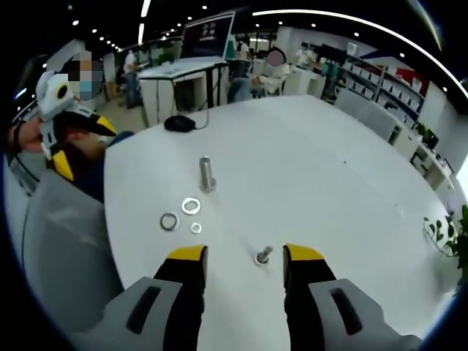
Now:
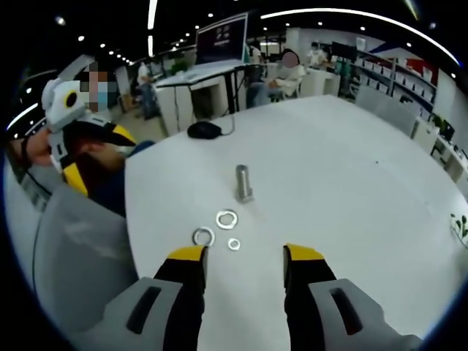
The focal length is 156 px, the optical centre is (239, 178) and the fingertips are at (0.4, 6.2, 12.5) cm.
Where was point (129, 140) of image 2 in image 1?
[110, 130]
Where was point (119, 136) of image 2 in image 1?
[102, 127]
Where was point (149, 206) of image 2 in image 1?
[125, 193]
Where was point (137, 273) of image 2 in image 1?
[114, 260]
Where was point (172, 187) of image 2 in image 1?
[146, 176]
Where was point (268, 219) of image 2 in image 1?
[228, 208]
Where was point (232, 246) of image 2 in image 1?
[194, 229]
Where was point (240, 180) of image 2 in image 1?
[204, 171]
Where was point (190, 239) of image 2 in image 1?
[158, 223]
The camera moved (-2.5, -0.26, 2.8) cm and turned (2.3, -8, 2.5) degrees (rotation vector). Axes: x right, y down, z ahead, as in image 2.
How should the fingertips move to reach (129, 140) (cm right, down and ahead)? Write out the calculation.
In image 1: (110, 130)
Lens distortion: too large to triangulate
Depth by eye ≈ 20.1 cm
Right of the camera ≈ -17.9 cm
Down from the camera ≈ -6.2 cm
From the fingertips = (right, down, depth) − fingertips = (-17.9, -6.2, 20.1) − (0.4, 6.2, 12.5) = (-18.3, -12.4, 7.6) cm
Between the fingers? no
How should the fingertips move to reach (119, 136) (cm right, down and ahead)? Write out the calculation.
In image 1: (102, 127)
Lens distortion: too large to triangulate
Depth by eye ≈ 18.4 cm
Right of the camera ≈ -19.0 cm
Down from the camera ≈ -6.6 cm
From the fingertips = (right, down, depth) − fingertips = (-19.0, -6.6, 18.4) − (0.4, 6.2, 12.5) = (-19.4, -12.8, 5.9) cm
Between the fingers? no
